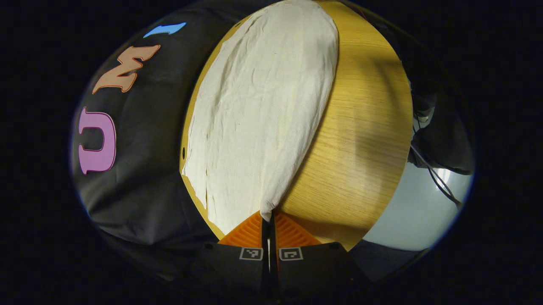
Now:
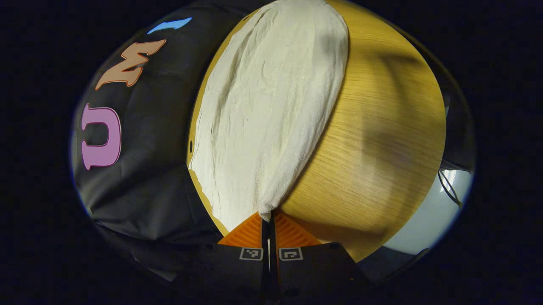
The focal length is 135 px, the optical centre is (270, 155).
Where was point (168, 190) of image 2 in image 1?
[162, 196]
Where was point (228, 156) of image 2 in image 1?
[220, 160]
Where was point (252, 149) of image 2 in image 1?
[242, 152]
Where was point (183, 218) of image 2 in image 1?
[177, 224]
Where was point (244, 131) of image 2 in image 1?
[234, 136]
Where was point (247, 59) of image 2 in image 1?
[237, 68]
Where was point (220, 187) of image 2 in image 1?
[213, 189]
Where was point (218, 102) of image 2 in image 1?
[210, 109]
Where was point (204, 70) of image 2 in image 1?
[195, 77]
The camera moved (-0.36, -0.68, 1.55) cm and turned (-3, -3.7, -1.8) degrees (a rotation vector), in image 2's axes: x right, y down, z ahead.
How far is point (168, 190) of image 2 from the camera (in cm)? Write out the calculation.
Match in image 1: (162, 196)
Lens distortion: too large to triangulate
Depth by eye ≈ 48.9 cm
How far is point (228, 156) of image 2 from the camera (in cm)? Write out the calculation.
Match in image 1: (220, 160)
Lens distortion: small
With the camera's turn undone = (220, 160) rotated by (3, 3.7, 1.8) degrees = (230, 151)
Parallax in y = 151 - 156 = -5 px, too small to triangulate
Depth by eye ≈ 20.7 cm
